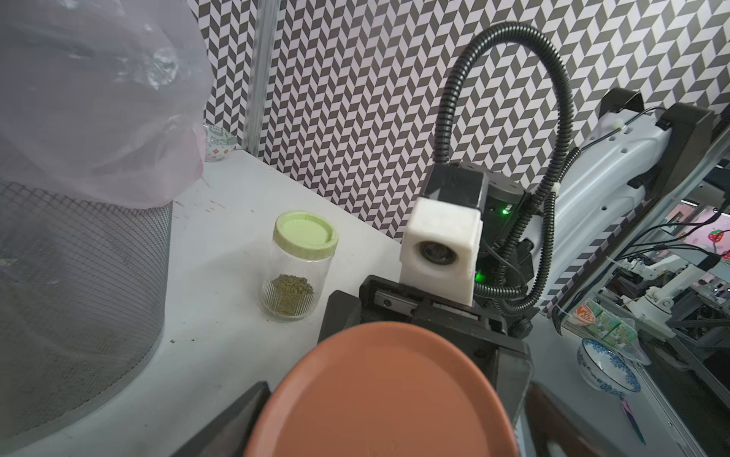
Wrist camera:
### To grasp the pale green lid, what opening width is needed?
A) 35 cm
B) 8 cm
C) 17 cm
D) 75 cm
B)

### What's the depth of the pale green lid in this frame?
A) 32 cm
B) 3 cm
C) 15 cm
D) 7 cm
A)

